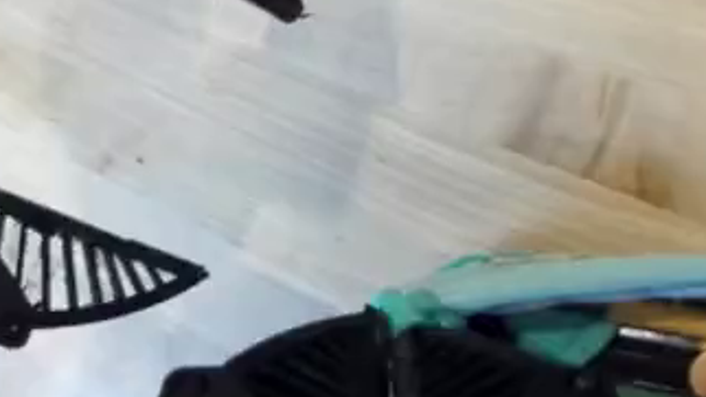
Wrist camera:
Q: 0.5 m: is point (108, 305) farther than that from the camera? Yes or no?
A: no
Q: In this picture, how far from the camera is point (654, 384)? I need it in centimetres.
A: 27.5 cm
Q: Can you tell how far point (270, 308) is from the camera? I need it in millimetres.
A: 372 mm
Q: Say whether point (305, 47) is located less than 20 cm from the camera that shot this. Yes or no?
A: no
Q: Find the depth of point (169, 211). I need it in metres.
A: 0.408 m
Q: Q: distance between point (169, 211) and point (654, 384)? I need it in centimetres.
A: 24.6 cm
